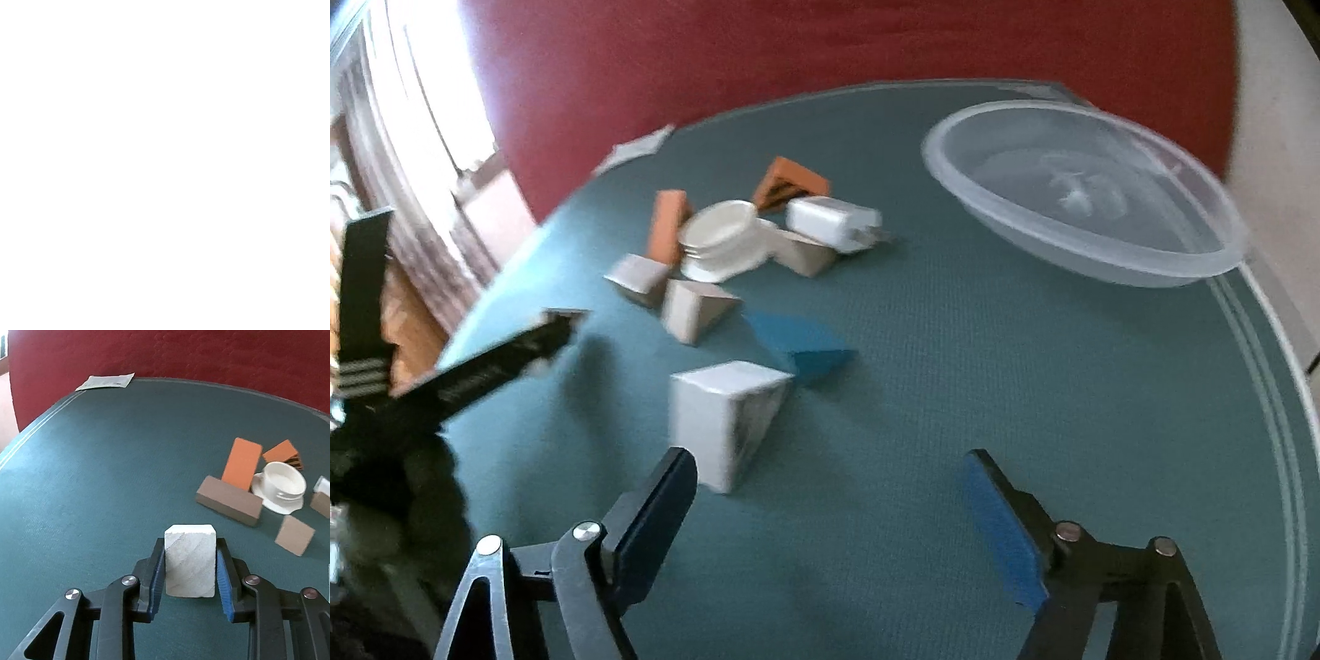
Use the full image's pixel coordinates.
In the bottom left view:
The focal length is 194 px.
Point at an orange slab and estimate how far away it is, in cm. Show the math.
Position in the image: (242, 464)
Endpoints: (228, 459), (256, 469)
Size in the image = √((256 - 228)² + (469 - 459)²) = 30 px
Real size ≈ 2.9 cm
Distance = focal length × real size / size in the image = 194 × 2.9 / 30 = 18.8 cm
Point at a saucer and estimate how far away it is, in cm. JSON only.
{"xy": [287, 506], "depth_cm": 17.1}
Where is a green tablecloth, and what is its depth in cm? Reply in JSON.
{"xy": [98, 477], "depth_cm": 17.7}
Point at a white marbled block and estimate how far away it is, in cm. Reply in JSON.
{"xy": [190, 565], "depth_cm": 9.7}
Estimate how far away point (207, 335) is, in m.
0.41
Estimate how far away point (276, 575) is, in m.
0.13
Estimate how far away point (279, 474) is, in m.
0.19
